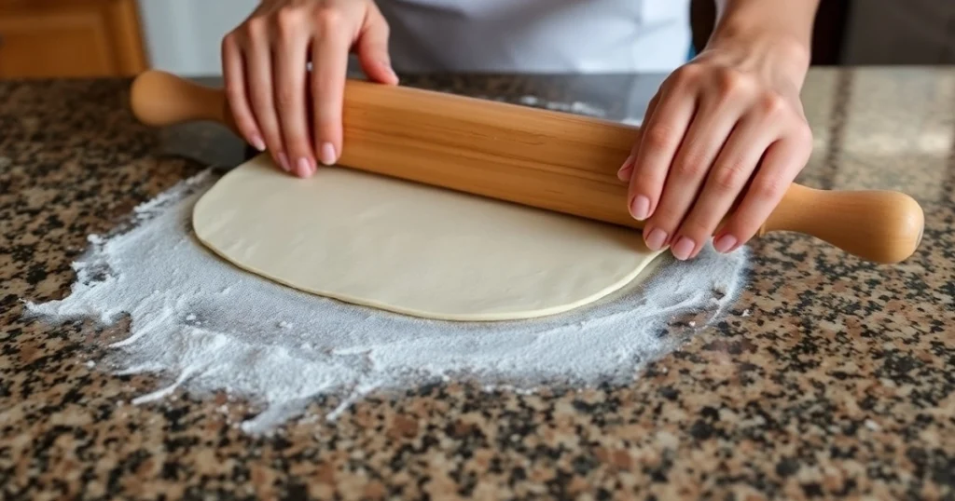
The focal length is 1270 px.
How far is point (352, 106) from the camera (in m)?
0.715
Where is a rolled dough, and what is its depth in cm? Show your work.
Location: (410, 243)
Edge pixels: (193, 213), (636, 274)
Size in pixels = √((636 - 193)² + (274 - 213)²) = 447 px
True size ≈ 23.0 cm
Depth = focal length × true size / size in pixels = 1270 × 23.0 / 447 = 65.3 cm
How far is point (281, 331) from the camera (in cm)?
59.3
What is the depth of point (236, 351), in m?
0.577
